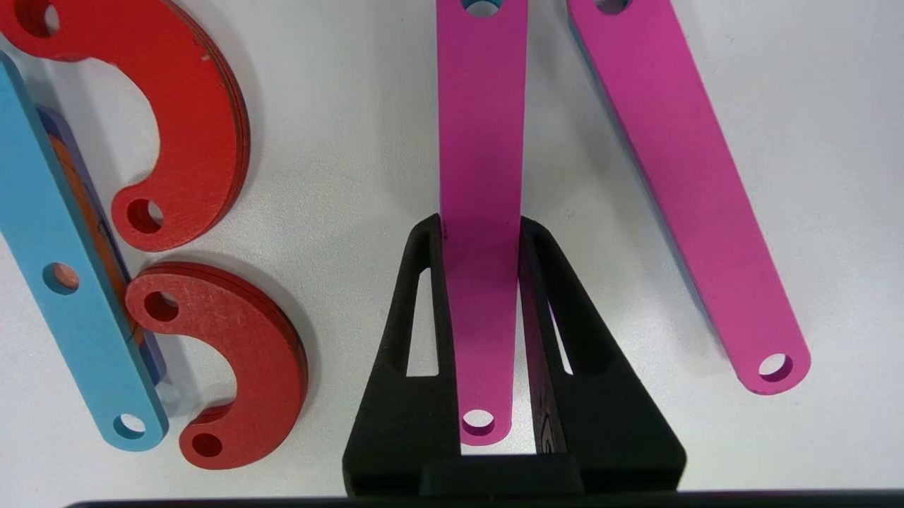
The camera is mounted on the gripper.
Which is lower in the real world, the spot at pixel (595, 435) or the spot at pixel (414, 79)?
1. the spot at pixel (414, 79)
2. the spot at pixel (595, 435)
1
